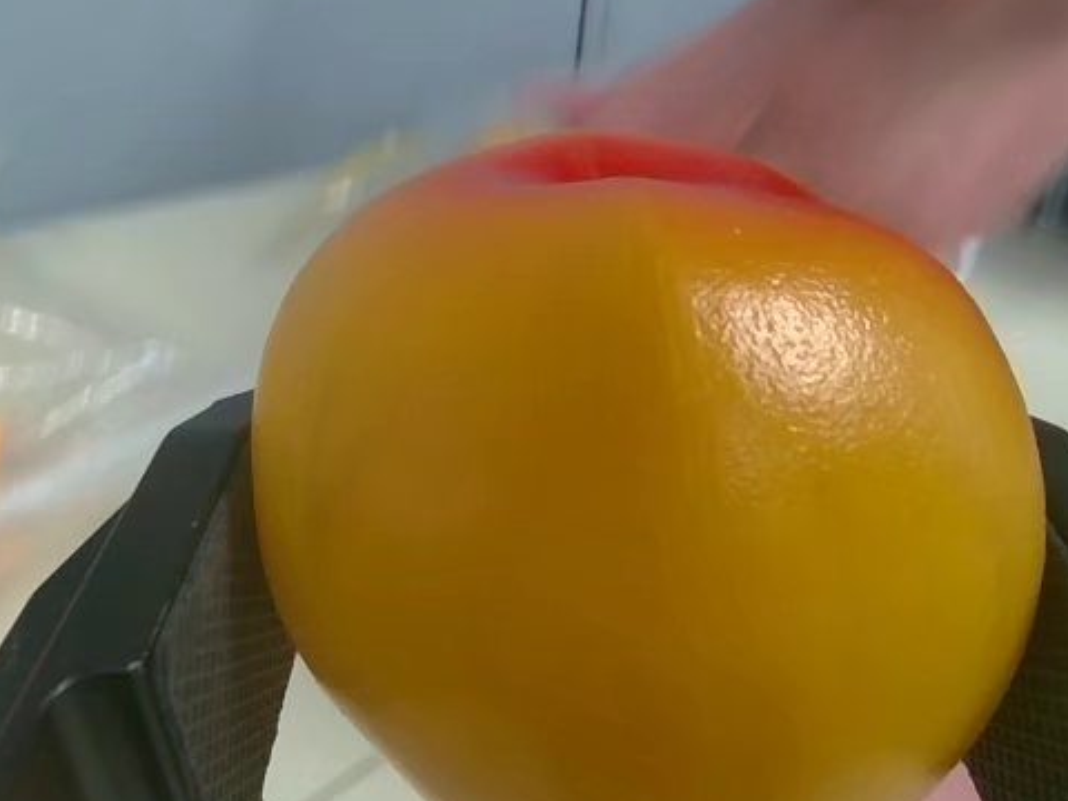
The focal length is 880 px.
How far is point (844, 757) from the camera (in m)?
0.060
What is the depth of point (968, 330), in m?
0.067
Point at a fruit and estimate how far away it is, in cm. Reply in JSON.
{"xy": [646, 508], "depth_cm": 5.6}
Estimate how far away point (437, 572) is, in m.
0.061
